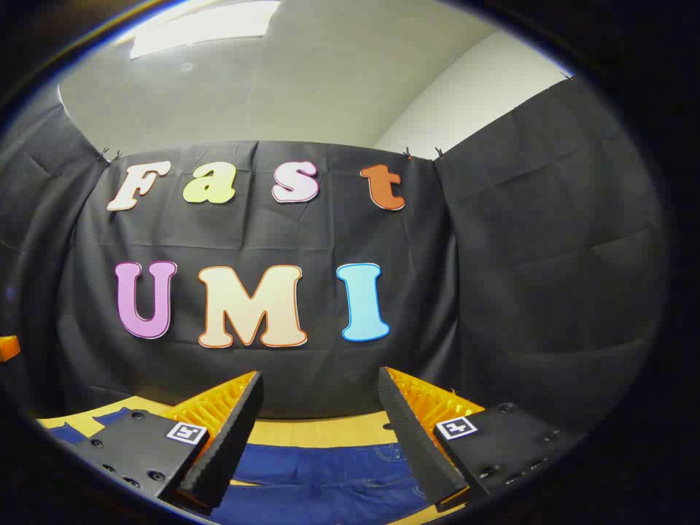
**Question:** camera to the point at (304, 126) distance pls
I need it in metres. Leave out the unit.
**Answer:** 2.383

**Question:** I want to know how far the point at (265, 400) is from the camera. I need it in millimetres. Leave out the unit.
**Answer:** 613

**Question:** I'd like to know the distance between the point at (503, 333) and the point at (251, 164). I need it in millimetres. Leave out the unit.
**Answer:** 1370

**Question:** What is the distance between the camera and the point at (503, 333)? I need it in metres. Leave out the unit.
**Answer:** 0.725

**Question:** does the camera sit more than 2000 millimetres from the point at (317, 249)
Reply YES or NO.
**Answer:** NO.

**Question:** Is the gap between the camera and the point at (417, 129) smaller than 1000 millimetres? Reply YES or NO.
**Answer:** NO.

